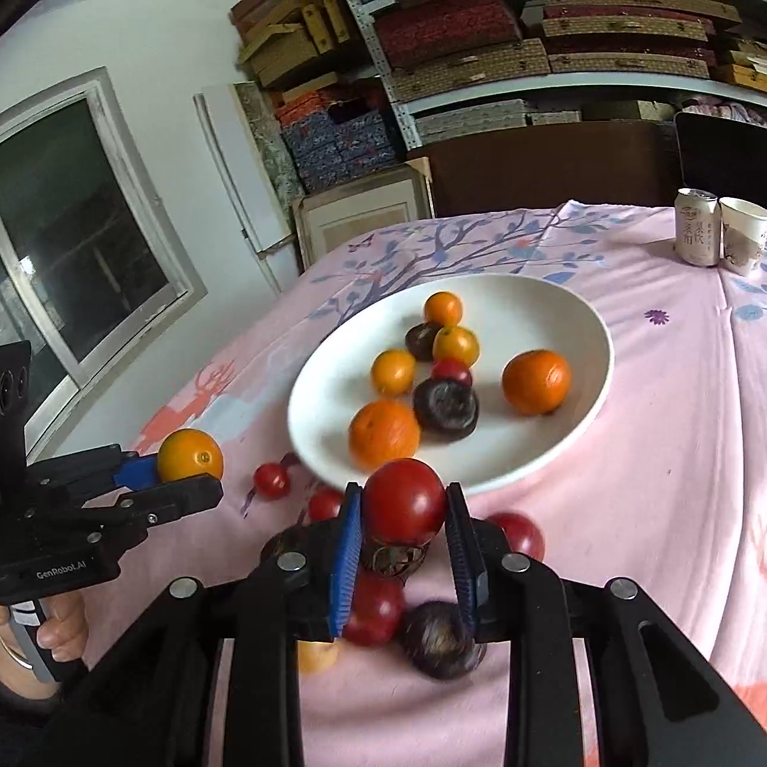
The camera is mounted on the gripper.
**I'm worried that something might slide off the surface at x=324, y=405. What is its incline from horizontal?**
40 degrees

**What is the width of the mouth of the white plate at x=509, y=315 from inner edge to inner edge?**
247 millimetres

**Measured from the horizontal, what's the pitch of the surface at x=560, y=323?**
37 degrees

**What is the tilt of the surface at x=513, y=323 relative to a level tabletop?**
15 degrees

